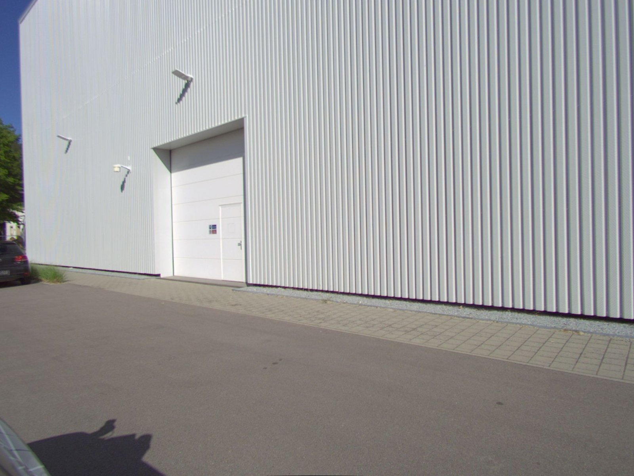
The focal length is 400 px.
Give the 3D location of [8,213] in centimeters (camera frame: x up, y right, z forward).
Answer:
(219, -2867, 3677)

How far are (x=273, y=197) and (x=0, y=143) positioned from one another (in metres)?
41.1

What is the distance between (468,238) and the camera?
6500 mm

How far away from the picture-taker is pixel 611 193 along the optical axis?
5.29m

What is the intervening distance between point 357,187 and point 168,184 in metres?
8.57

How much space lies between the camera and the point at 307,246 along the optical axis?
8.82m

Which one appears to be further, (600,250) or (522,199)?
(522,199)

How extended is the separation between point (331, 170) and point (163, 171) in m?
7.94

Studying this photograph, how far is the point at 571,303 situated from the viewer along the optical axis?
5.58 m

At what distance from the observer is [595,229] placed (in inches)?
213

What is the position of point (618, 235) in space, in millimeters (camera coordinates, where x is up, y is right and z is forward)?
(27, 3981, 5213)

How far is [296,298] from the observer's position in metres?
8.36

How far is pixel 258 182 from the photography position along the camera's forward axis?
9919mm

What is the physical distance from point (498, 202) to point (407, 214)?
1.58m

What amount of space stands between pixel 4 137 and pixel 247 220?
129 ft

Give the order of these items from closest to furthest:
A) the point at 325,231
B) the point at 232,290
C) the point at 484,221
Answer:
the point at 484,221, the point at 325,231, the point at 232,290

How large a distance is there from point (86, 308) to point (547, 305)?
8735 mm

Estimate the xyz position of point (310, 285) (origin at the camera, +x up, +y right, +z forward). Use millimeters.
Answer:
(-1016, -151, 8798)

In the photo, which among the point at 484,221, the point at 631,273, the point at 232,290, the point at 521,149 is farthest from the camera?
the point at 232,290

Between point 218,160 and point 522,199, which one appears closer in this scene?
point 522,199

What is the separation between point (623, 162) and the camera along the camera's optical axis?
522 centimetres

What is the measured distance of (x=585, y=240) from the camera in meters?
5.46
